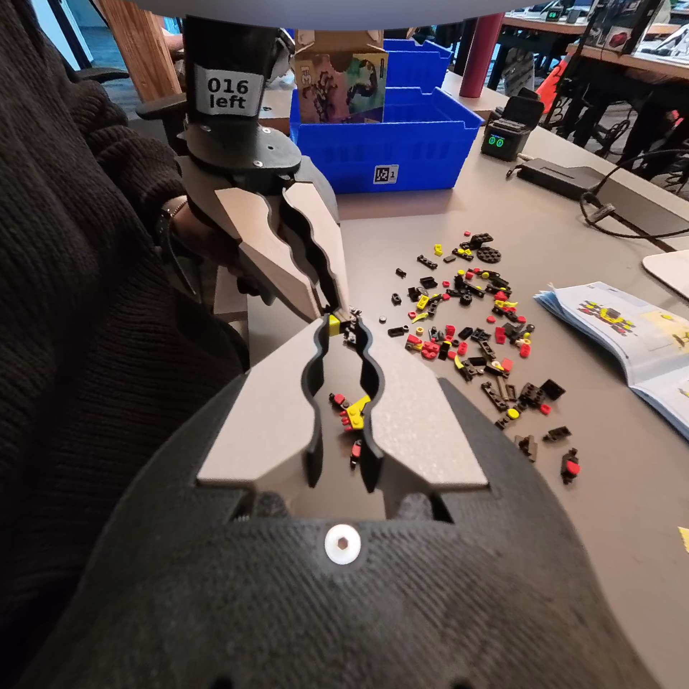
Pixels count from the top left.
camera depth of the open instruction booklet at (x=633, y=335) (mm): 284
the blue bin at (x=388, y=149) camera depth (mm): 448
shallower of the point at (x=284, y=110) and the point at (x=23, y=40): point at (x=23, y=40)
closest to lens, the printed cardboard box at (x=341, y=85) or the point at (x=141, y=180): point at (x=141, y=180)
distance to the point at (x=566, y=245) minus distance to the point at (x=374, y=374) (mm): 316
the blue bin at (x=388, y=149) to the open instruction booklet at (x=633, y=335) dist (mm): 400
Distance (the printed cardboard box at (x=341, y=85), the point at (x=598, y=98)) (mm): 2293
estimated depth of the point at (x=683, y=22) (mm): 1683
